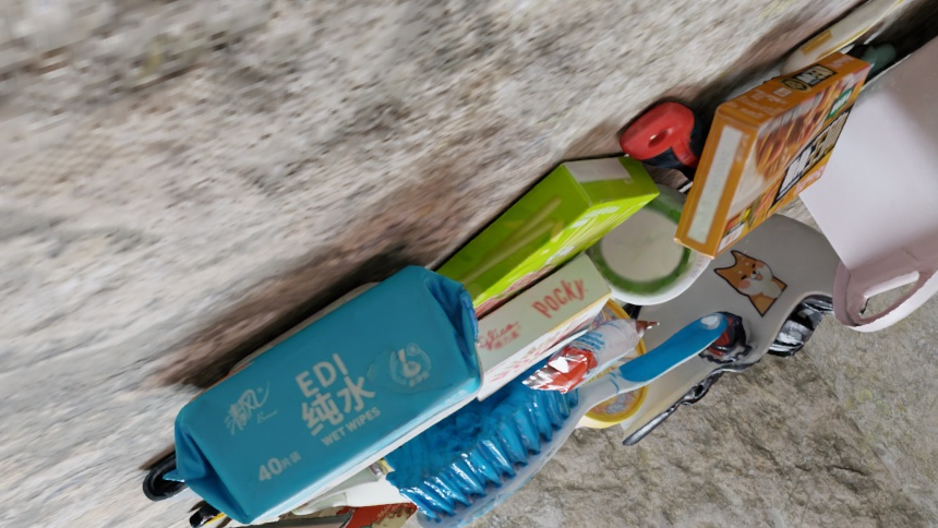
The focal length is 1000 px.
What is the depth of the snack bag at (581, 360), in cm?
61.7
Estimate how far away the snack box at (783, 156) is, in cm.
53.6
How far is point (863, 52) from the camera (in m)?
0.67
